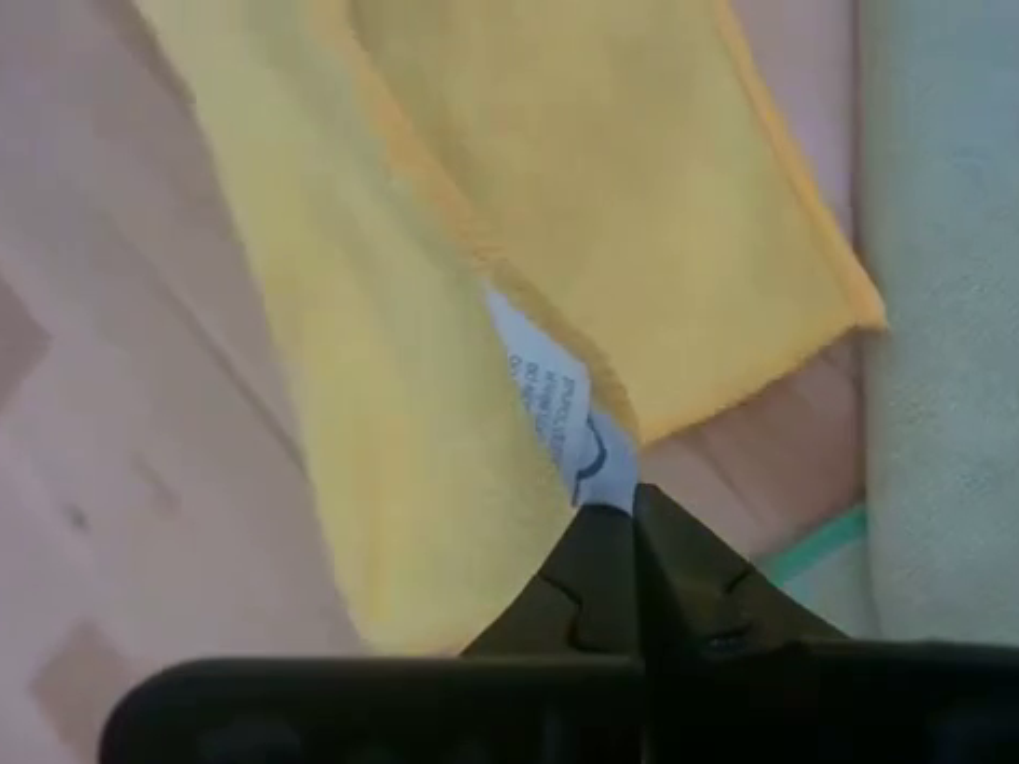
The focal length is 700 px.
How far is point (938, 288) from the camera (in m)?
0.16
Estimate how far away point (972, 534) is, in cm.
15.0
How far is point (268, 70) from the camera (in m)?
0.20
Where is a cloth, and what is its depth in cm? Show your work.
Location: (534, 149)
Edges: (273, 332), (796, 153)
Apparent span = √((796 − 273)² + (332 − 153)²) = 553 px
Physical span ≈ 14.8 cm
Distance from the camera = focal length × physical span ÷ apparent span = 700 × 14.8 ÷ 553 = 18.7 cm
